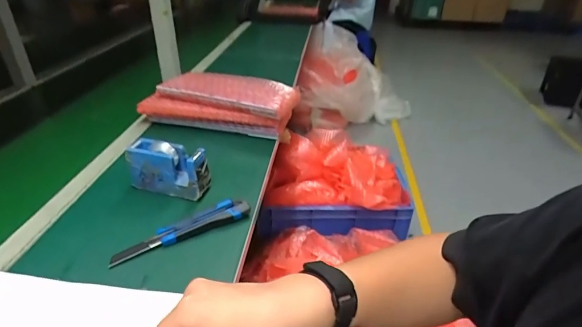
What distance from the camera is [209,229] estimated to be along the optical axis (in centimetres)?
58.2

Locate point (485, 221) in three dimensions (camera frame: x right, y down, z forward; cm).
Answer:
(20.2, 6.0, 39.4)

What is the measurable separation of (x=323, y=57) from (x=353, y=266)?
2058mm

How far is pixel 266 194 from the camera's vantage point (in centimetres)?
119.7

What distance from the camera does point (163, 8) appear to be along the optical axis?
0.916 m

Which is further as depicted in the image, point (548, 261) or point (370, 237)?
point (370, 237)

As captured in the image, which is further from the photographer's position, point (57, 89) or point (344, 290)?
point (57, 89)

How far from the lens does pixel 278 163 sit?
49.31 inches

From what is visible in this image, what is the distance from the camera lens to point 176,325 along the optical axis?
27.3cm

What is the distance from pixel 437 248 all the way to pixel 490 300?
75 mm

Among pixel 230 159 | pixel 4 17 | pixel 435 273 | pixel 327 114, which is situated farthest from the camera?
pixel 327 114

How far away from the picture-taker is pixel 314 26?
2.052 m

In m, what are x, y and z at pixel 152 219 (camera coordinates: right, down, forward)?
(-0.227, 0.091, 0.624)

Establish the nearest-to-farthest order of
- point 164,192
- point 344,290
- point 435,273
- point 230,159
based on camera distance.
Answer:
1. point 344,290
2. point 435,273
3. point 164,192
4. point 230,159

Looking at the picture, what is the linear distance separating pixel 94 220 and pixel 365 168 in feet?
3.064

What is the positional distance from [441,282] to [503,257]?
0.081m

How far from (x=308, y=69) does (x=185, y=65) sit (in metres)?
0.793

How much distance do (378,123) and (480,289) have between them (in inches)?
97.43

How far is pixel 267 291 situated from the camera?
31.0 centimetres

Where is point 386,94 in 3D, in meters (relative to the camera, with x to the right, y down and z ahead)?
(0.660, -0.472, 2.609)

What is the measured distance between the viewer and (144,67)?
3.326ft

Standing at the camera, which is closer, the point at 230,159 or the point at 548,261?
the point at 548,261

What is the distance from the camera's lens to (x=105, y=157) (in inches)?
30.05
